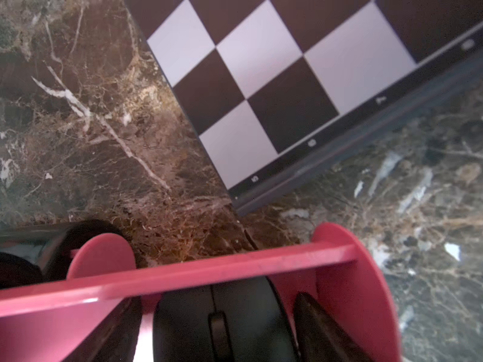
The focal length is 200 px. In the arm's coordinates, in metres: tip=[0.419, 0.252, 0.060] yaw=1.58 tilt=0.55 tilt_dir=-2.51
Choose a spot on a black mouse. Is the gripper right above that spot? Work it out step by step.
Black mouse: pixel (227, 329)
Where the gripper would land: (217, 302)
Offset right in the image ≈ 0.011 m
Offset up in the image ≈ 0.002 m
Image right, in the arm's axes = (cos(yaw), sin(yaw)) = (cos(1.58), sin(1.58)) = (-0.009, 1.000)
Image up, in the arm's axes = (-sin(yaw), cos(yaw)) = (-1.000, -0.009)
Move = offset right · image right + offset up · image up = 0.011 · (-0.009, 1.000) + 0.002 · (-1.000, -0.009) = (-0.002, 0.011) m
Target = tip + move = (0.419, 0.252) + (-0.002, 0.011) = (0.417, 0.263) m
Length of the move = √((-0.002)² + 0.011²) = 0.011 m
Lined up (within 0.02 m)? 0.011 < 0.02, so yes
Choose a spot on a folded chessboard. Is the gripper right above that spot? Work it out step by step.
Folded chessboard: pixel (289, 77)
Where the gripper would land: (217, 302)
Offset right in the image ≈ 0.031 m
Offset up in the image ≈ 0.094 m
Image right, in the arm's axes = (cos(yaw), sin(yaw)) = (cos(1.58), sin(1.58)) = (-0.009, 1.000)
Image up, in the arm's axes = (-sin(yaw), cos(yaw)) = (-1.000, -0.009)
Move = offset right · image right + offset up · image up = 0.031 · (-0.009, 1.000) + 0.094 · (-1.000, -0.009) = (-0.094, 0.030) m
Target = tip + move = (0.419, 0.252) + (-0.094, 0.030) = (0.325, 0.282) m
Length of the move = √((-0.094)² + 0.030²) = 0.099 m
Lined up (within 0.02 m)? 0.099 ≥ 0.02, so no
